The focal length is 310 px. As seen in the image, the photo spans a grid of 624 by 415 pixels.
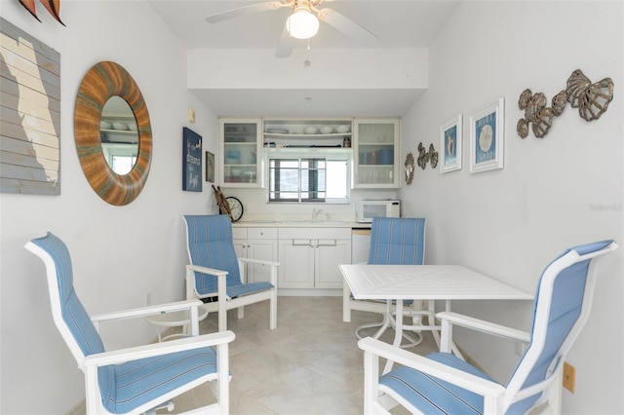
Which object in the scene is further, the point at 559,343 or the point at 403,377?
the point at 403,377

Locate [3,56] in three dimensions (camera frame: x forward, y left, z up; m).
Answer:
(1.21, 1.20, 0.59)

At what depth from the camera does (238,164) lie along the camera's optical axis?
13.5 feet

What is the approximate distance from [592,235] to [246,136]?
144 inches

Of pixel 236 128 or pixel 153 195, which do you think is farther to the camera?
pixel 236 128

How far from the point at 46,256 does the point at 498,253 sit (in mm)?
2164

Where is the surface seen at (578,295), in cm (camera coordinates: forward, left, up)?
(98, -84, -28)

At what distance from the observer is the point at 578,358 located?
1.29 metres

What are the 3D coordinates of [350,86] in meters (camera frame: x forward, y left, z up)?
(3.05, -0.38, 1.19)

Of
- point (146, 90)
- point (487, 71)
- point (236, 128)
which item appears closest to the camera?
point (487, 71)

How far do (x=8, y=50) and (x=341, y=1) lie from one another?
202cm

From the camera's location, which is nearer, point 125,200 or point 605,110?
point 605,110

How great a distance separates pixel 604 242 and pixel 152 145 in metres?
2.63

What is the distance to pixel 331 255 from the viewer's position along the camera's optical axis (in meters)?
3.78

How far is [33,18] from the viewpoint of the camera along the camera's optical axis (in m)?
1.38

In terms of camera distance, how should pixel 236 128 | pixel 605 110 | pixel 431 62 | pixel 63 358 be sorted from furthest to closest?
pixel 236 128, pixel 431 62, pixel 63 358, pixel 605 110

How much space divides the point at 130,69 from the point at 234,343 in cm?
220

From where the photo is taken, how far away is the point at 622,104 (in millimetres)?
1087

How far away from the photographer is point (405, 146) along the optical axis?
3887mm

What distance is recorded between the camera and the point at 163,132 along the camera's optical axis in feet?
8.47

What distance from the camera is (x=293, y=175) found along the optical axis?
434cm

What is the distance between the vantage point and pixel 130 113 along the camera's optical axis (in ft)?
6.90

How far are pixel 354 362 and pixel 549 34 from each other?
2257 mm
